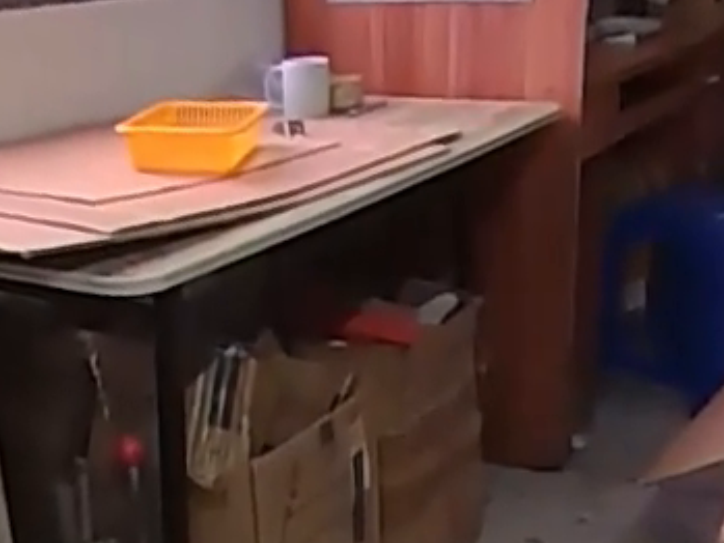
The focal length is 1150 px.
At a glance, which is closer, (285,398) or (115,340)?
(115,340)

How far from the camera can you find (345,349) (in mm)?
1894

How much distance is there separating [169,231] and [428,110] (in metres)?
1.088

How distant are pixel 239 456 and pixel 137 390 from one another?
0.516ft

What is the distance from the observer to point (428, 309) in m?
1.887

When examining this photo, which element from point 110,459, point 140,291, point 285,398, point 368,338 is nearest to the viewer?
point 140,291

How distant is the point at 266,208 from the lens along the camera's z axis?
4.453 feet

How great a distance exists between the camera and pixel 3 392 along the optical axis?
1.541m

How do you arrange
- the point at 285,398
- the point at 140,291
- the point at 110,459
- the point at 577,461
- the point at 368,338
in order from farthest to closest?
the point at 577,461
the point at 368,338
the point at 285,398
the point at 110,459
the point at 140,291

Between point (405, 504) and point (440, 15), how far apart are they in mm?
971

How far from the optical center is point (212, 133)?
1509 millimetres

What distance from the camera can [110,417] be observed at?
149.3cm

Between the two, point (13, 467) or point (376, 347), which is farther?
point (376, 347)

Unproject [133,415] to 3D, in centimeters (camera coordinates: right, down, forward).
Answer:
(-29.9, 19.0, 149.3)

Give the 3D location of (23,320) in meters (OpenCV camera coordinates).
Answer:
(-0.448, 0.065, 1.494)

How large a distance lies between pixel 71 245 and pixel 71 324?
1.062 ft

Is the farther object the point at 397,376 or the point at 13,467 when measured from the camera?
the point at 397,376

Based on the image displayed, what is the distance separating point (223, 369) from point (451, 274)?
0.809m

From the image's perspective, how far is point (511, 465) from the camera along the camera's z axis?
2.484 m

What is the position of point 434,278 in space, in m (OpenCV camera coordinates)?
(0.132, 0.014, 2.158)

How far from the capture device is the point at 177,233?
4.087ft

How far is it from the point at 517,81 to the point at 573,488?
80.3 cm

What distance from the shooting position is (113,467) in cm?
143.6
